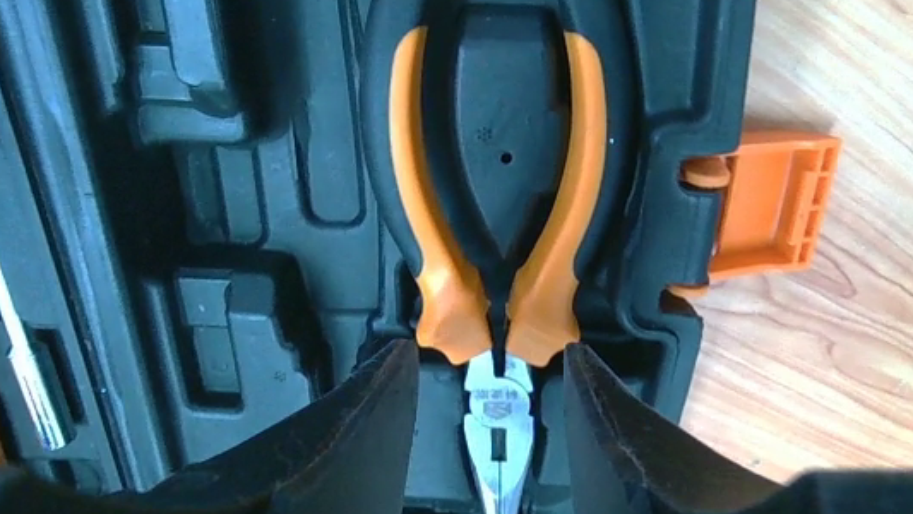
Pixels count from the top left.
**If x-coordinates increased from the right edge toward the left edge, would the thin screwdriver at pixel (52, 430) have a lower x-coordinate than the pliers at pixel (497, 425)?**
no

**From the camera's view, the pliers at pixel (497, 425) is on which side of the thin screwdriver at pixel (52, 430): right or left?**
right

